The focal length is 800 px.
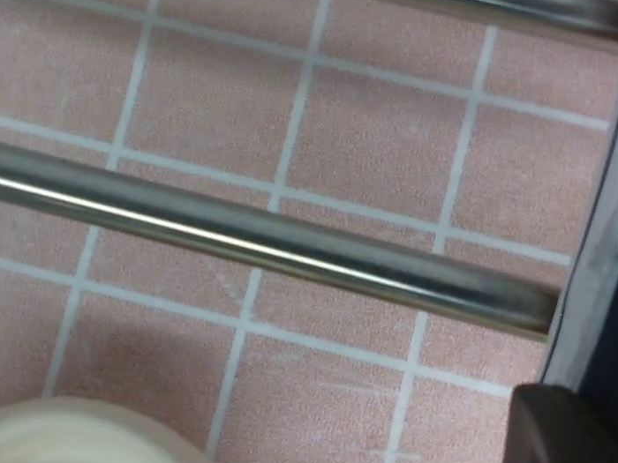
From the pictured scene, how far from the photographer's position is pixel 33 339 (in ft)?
0.73

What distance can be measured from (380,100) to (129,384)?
0.11 m

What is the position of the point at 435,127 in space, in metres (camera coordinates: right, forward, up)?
(0.036, 0.234, 0.030)

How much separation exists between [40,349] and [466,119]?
0.14 m

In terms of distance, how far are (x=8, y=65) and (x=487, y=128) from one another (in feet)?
0.47

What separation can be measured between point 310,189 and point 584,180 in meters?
0.08

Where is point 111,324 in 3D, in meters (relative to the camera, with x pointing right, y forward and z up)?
(-0.056, 0.223, -0.026)

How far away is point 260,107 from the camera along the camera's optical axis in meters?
0.23

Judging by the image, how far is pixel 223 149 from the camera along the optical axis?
23.3 centimetres

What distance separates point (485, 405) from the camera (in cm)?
22.1

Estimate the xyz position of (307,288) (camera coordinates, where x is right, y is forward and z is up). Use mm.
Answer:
(0, 225, -16)

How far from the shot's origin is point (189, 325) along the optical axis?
223 mm

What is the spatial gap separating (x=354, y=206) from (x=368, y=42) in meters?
0.05

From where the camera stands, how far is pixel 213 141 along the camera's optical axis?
233 mm

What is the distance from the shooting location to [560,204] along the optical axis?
0.758ft

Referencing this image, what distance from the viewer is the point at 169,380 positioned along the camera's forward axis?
0.723ft

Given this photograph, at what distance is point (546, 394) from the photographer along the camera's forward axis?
0.10 meters

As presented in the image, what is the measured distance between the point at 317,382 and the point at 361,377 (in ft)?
0.04
